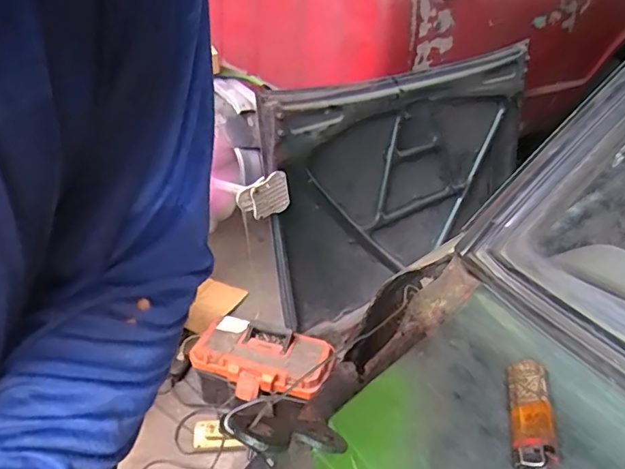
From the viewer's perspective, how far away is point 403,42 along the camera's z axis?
153.1cm

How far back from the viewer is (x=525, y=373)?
33.6cm

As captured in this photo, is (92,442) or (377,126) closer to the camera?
(92,442)

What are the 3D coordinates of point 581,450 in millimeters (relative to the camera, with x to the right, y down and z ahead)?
(157, 126, 302)

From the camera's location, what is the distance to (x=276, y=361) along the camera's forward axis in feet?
4.913

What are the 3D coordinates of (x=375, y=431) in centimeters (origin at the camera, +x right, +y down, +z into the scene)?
(4.0, 12.4, 33.3)

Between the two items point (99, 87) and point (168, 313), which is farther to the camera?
point (168, 313)

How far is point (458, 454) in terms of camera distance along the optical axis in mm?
307

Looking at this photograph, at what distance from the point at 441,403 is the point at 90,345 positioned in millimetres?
221

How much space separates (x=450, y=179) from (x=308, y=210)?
583mm

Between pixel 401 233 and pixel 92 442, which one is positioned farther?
pixel 401 233

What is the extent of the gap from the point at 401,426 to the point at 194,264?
0.172 meters

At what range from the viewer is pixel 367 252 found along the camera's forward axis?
172.8 centimetres

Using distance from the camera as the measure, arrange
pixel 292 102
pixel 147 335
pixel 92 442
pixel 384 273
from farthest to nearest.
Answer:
1. pixel 384 273
2. pixel 292 102
3. pixel 147 335
4. pixel 92 442

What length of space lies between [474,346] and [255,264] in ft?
5.011

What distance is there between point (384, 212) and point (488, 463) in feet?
4.756

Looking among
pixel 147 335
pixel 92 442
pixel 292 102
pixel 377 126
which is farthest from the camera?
pixel 377 126

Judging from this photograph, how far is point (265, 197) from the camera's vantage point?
139.7cm

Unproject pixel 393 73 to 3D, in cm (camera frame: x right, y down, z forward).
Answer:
(23.9, -47.4, 154.6)

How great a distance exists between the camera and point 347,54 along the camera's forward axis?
1588 mm

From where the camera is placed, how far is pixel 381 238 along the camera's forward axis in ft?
5.732

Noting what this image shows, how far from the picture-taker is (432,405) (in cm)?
34.2

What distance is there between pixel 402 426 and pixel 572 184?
255 mm
